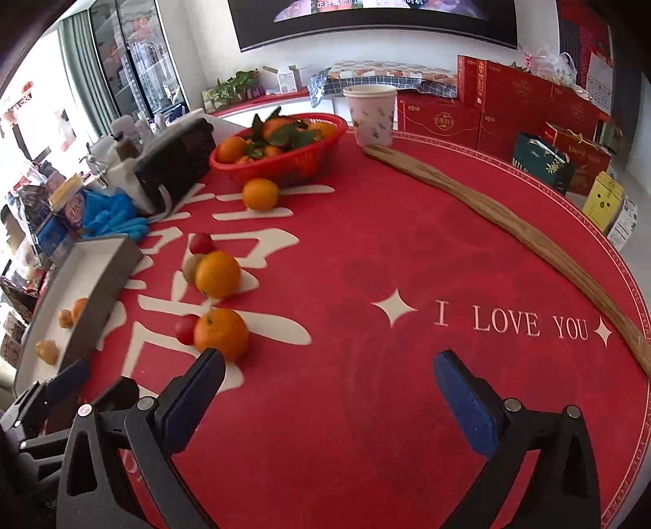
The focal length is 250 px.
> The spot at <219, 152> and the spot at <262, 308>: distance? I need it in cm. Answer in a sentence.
Measured in 3D, the distance from the spot at <219, 152> to the spot at <262, 308> is 20.6 cm.
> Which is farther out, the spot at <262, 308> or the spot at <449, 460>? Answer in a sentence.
Measured from the camera, the farther of the spot at <262, 308> and the spot at <449, 460> is the spot at <262, 308>.
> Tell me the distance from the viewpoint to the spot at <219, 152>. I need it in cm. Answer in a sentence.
The z-distance from the camera to the spot at <219, 152> is 25.2 cm.
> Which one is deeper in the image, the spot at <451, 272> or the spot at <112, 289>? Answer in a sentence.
Comparing the spot at <451, 272> and the spot at <112, 289>, the more distant object is the spot at <112, 289>.
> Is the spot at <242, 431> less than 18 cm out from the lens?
Yep.
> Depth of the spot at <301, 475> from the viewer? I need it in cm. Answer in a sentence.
The spot at <301, 475> sits 10.2 cm from the camera.
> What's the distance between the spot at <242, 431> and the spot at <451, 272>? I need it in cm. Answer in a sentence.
The estimated distance from the spot at <451, 272> to the spot at <242, 431> is 17.3 cm.
